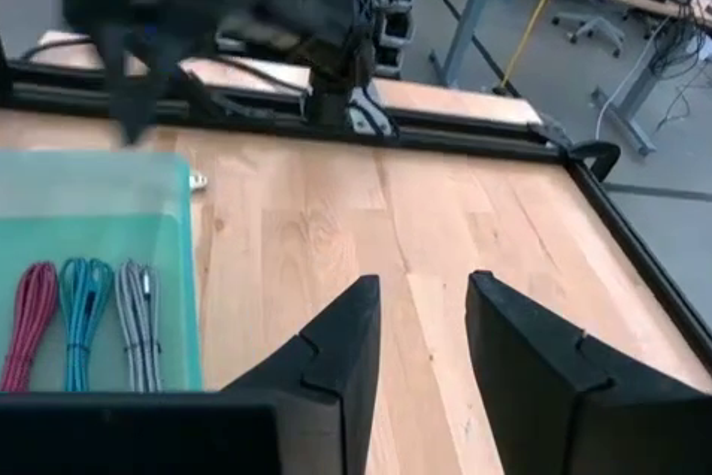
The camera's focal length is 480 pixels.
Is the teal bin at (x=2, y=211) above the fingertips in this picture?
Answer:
yes
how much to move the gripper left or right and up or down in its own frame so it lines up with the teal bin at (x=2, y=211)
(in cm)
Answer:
33.0 left and 9.0 down
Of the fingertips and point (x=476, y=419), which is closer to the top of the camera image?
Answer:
the fingertips
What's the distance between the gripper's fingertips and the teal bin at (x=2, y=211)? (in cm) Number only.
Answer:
44.5
